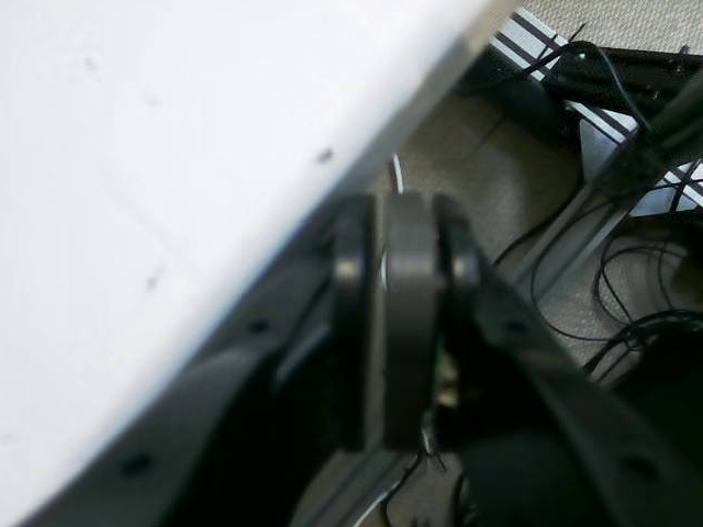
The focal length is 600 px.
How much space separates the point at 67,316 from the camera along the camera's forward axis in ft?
0.34

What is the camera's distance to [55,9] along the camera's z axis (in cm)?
9.9

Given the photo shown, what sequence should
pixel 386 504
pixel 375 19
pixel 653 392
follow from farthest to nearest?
1. pixel 386 504
2. pixel 653 392
3. pixel 375 19

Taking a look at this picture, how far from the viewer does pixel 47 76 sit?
0.329 feet

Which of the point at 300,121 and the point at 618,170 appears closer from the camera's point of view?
the point at 300,121

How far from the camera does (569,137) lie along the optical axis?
2.376ft

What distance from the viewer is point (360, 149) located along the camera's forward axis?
0.310 ft

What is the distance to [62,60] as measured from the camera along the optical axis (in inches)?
3.92

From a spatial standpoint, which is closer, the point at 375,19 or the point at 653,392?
the point at 375,19

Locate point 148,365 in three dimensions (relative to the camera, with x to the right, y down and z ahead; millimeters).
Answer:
(-33, 17, 100)

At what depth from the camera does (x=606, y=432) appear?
65 millimetres

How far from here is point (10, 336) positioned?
10.5 cm

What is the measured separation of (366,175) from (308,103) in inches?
0.62

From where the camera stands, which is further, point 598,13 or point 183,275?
point 598,13

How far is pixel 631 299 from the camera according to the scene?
762mm

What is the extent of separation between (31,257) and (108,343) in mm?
19

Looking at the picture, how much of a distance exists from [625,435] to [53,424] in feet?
0.30

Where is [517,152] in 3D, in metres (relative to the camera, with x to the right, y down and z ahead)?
(0.219, -0.145, 0.767)

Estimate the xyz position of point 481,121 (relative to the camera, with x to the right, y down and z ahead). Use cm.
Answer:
(17.2, -18.6, 77.6)

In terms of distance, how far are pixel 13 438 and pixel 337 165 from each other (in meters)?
0.07

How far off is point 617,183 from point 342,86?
71.7 cm

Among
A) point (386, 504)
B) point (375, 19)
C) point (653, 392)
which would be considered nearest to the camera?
point (375, 19)
